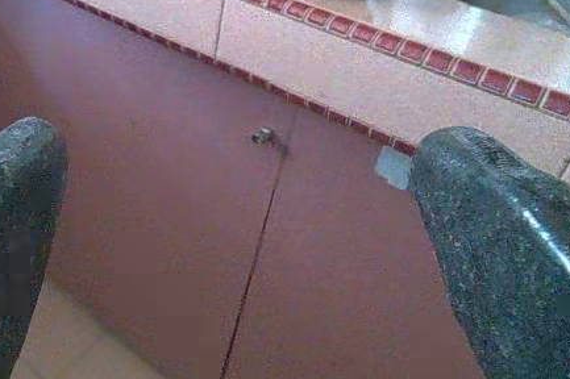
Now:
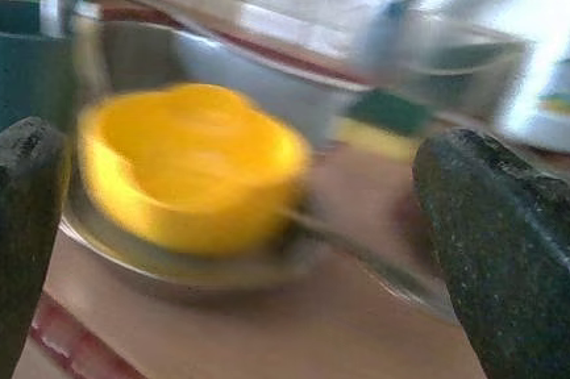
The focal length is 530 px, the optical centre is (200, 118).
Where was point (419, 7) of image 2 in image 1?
out of view
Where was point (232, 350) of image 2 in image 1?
[348, 3]
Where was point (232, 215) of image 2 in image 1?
out of view
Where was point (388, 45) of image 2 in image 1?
out of view
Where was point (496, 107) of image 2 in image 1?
out of view
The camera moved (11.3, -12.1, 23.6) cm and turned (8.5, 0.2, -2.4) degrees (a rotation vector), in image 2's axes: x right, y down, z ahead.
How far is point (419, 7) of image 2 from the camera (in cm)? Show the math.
Same point in image 1: out of view, so can't triangulate
Depth by eye ≈ 61.7 cm
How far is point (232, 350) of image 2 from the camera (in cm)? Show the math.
Same point in image 1: (348, 3)
Lens distortion: small
Corrected for the turn = (348, 3) rotated by (-8.5, -0.2, 2.4) degrees = (346, 89)
Shift in y = 89 - 350 = -261 px
Pixels from centre = 89 - 118 = -29 px
Depth = (focal length · move down - pixels from centre · move ahead) / shift = (530 · (-12.1) - (-29) · 23.6) / (-261) = (-6413 - (-684.4)) / (-261) = -5728.6 / (-261) = 21.9 cm
